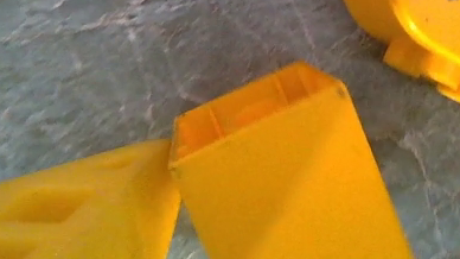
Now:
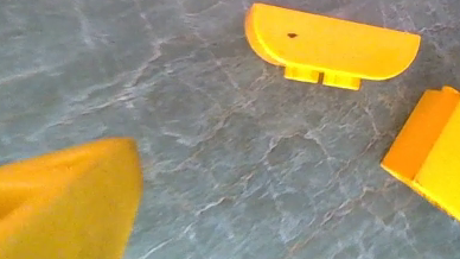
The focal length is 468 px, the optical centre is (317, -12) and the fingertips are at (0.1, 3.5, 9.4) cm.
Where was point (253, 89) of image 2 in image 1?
[335, 52]
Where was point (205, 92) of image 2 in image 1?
[260, 40]
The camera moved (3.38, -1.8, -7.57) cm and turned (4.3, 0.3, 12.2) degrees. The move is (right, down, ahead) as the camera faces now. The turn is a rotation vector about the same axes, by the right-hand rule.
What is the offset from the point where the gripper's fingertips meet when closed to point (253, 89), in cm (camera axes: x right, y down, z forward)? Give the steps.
In image 1: (335, 52)
Lens distortion: small
Without the rotation = (335, 52) rotated by (-4.3, -0.3, -12.2) degrees = (350, 83)
Parallax in x = 350 − 253 = 97 px
Pixels from centre = 350 − 317 = 33 px
Depth = (focal length × move right − pixels from centre × move ahead) ÷ parallax = (468 × 3.38 − 33 × (-7.57)) ÷ 97 = (1581.84 − (-249.81)) ÷ 97 = 1831.65 ÷ 97 = 18.9 cm
Right of the camera = (x − centre x) × depth ÷ focal length = (253 − 317) × 18.9 ÷ 468 = -2.6 cm
Down from the camera = (y − centre y) × depth ÷ focal length = (89 − (-12)) × 18.9 ÷ 468 = 4.1 cm
Offset = (right, down, depth) − fingertips = (-2.6, 4.1, 18.9) − (0.1, 3.5, 9.4) = (-2.7, 0.6, 9.5) cm
Between the fingers? no
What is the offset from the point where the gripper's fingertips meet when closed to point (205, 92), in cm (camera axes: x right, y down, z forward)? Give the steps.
In image 1: (260, 40)
Lens distortion: small
Without the rotation = (260, 40) rotated by (-4.3, -0.3, -12.2) degrees = (273, 87)
Parallax in x = 273 − 205 = 68 px
Pixels from centre = 273 − 317 = -44 px
Depth = (focal length × move right − pixels from centre × move ahead) ÷ parallax = (468 × 3.38 − (-44) × (-7.57)) ÷ 68 = (1581.84 − 333.08) ÷ 68 = 1248.76 ÷ 68 = 18.4 cm
Right of the camera = (x − centre x) × depth ÷ focal length = (205 − 317) × 18.4 ÷ 468 = -4.4 cm
Down from the camera = (y − centre y) × depth ÷ focal length = (92 − (-12)) × 18.4 ÷ 468 = 4.1 cm
Offset = (right, down, depth) − fingertips = (-4.4, 4.1, 18.4) − (0.1, 3.5, 9.4) = (-4.5, 0.6, 9.0) cm
Between the fingers? no
